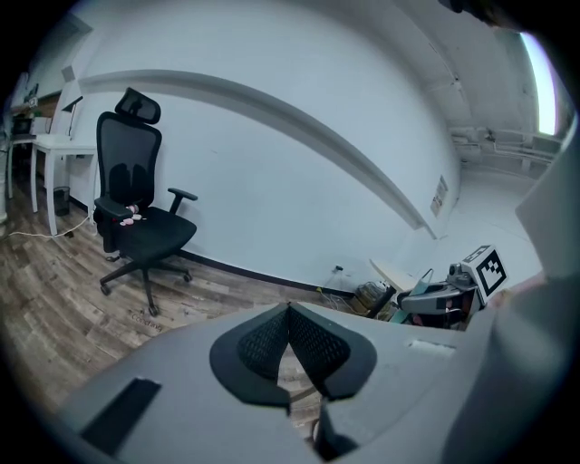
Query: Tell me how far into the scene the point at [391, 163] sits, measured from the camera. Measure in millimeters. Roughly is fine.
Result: 1044
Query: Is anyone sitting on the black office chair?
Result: No, nobody is sitting on it, though a few small items rest on its seat.
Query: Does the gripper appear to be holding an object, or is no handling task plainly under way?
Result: The gripper does not appear to be holding anything, so no handling task is plainly under way.
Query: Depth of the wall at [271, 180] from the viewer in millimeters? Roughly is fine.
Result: 1056
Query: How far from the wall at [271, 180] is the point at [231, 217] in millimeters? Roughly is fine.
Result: 447
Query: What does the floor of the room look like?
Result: Wood-look planks
